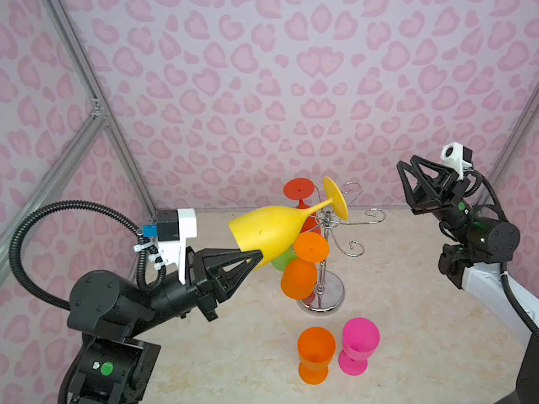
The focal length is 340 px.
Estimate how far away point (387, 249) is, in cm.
111.2
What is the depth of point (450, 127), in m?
1.02
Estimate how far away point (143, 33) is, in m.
0.82
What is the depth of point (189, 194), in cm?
121.5
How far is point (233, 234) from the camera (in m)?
0.47
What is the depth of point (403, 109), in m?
0.98
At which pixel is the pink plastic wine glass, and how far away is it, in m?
(360, 335), 0.761 m
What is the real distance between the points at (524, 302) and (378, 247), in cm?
61.3
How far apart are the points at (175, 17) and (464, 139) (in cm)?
86.9
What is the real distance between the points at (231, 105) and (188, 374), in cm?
73.3
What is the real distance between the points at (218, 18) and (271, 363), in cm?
85.5
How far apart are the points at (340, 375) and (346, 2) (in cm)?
89.5
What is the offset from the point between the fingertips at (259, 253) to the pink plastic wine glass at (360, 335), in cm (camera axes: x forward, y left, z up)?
27.7, -19.2, -19.5
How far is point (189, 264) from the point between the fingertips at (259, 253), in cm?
9.6
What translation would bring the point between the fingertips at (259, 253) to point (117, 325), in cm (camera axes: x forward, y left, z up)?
-8.9, 15.4, -7.9
